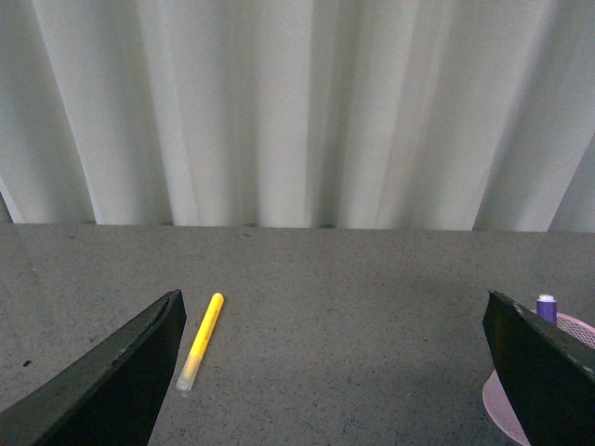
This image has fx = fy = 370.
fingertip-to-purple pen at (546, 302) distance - 326 mm
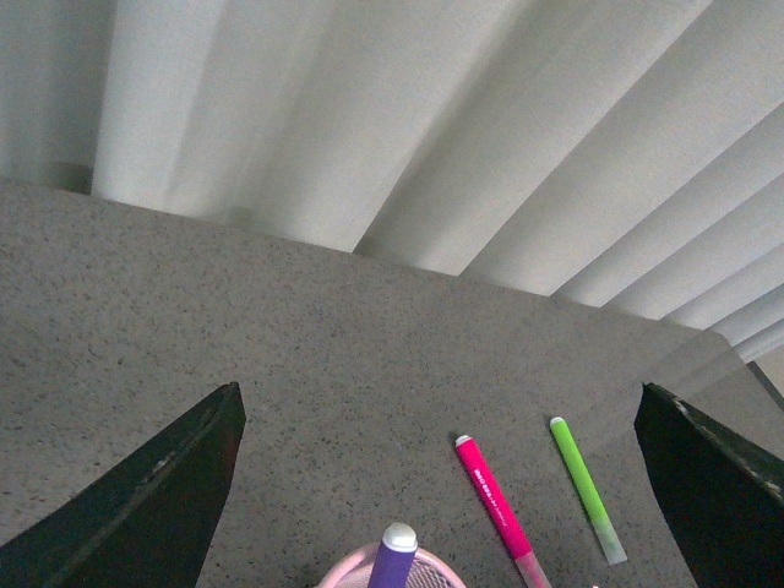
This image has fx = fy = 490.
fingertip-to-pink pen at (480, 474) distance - 311 mm
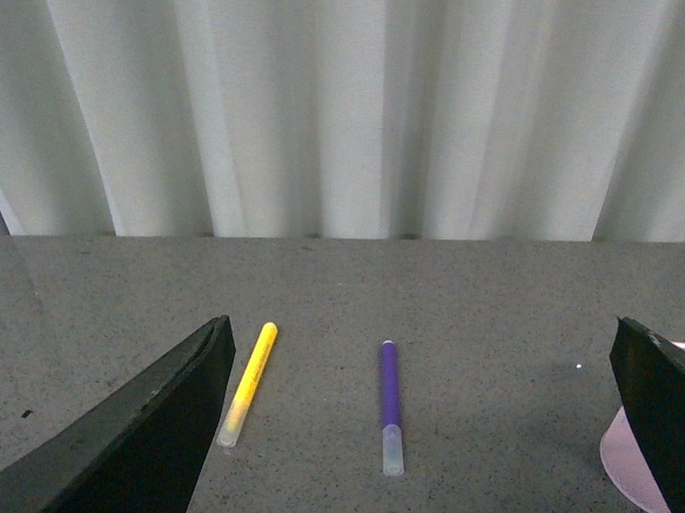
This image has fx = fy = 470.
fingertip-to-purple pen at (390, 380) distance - 337 mm
